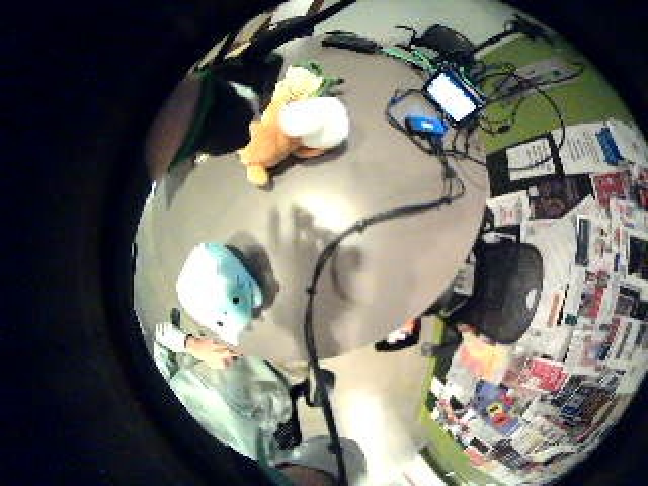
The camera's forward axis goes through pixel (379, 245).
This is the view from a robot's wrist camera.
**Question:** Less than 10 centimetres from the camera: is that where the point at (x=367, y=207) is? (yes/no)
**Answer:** no

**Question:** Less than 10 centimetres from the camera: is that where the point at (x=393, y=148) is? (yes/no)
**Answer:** no

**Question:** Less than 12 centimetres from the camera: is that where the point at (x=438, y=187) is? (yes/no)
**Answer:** no

